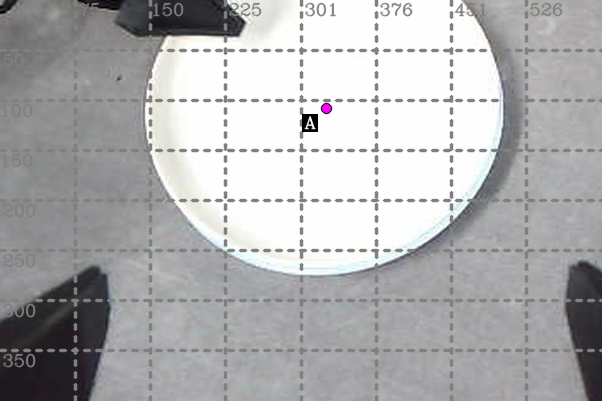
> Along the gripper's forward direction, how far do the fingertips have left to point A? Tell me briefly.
The along-axis distance from the fingertips to point A works out to 12.9 inches.
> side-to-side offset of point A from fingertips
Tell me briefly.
To be in line with point A, the fingertips should slide 0.3 inches left.
